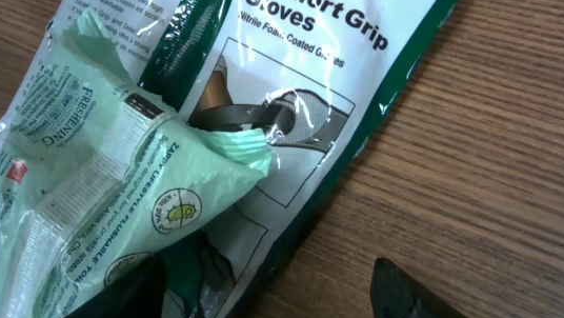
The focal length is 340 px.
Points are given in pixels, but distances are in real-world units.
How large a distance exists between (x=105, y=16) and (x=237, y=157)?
88mm

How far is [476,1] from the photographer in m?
0.11

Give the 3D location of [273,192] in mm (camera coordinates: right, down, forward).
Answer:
(-3, 10, 107)

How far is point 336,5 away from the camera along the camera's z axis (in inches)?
4.19

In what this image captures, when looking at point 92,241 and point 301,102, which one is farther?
point 301,102

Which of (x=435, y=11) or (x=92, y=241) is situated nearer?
(x=92, y=241)

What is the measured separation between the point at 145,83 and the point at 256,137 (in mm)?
61

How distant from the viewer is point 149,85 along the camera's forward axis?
124 millimetres

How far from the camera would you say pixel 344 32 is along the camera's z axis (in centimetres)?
10.6

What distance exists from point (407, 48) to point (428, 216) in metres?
0.05

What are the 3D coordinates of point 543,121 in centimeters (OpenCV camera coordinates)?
(7.9, -1.1, 10.5)

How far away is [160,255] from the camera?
91 mm

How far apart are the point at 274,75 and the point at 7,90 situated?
0.14 m

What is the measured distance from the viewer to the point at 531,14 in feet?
0.35

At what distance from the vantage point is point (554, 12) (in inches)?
4.19

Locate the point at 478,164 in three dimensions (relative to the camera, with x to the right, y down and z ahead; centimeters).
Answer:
(6.1, 0.2, 10.9)

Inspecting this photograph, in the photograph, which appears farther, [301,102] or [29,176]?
[301,102]

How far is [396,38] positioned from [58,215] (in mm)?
108

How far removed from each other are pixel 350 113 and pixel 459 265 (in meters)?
0.06

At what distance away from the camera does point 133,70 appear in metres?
0.13

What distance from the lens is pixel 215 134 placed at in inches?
3.61
